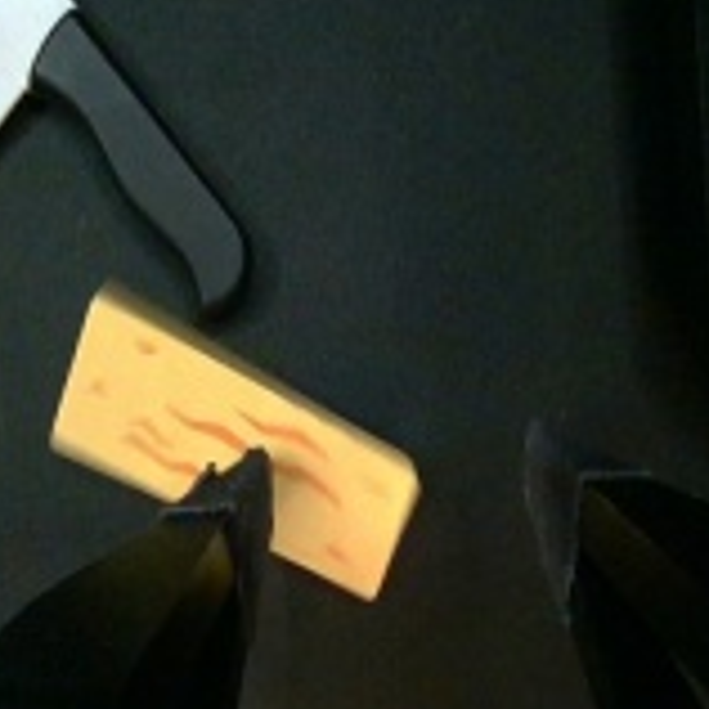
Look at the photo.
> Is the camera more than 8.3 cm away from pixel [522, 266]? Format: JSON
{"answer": true}
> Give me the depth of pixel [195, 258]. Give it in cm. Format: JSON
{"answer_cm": 15.7}
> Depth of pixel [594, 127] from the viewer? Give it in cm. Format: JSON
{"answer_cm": 18.1}
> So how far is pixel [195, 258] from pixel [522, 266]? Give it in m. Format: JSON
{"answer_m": 0.080}
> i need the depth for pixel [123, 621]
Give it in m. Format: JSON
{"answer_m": 0.083}
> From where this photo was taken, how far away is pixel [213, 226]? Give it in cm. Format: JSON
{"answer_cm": 15.8}
